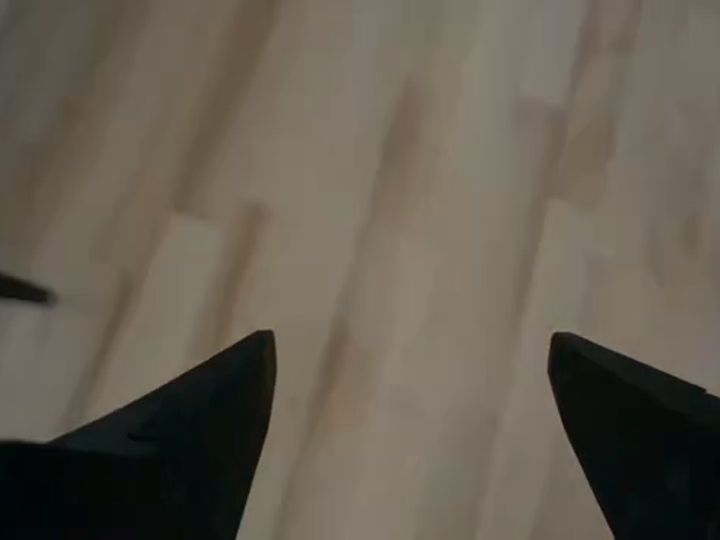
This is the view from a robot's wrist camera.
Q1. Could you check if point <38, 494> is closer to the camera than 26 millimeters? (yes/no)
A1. no

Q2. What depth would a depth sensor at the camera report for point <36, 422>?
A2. 314 millimeters

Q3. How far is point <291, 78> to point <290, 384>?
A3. 227 millimeters

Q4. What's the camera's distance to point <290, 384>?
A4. 339 millimeters

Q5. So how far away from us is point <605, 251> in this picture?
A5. 388 millimeters

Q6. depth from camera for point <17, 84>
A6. 342 millimeters

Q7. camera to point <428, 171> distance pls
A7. 376 millimeters

